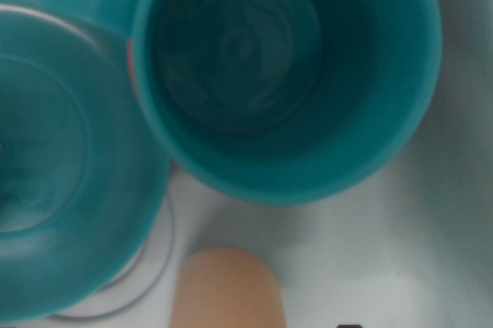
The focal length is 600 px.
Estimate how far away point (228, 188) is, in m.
0.113
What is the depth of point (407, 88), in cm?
12.0
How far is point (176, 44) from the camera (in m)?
0.153
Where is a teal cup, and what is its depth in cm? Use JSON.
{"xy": [285, 28], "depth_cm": 15.2}
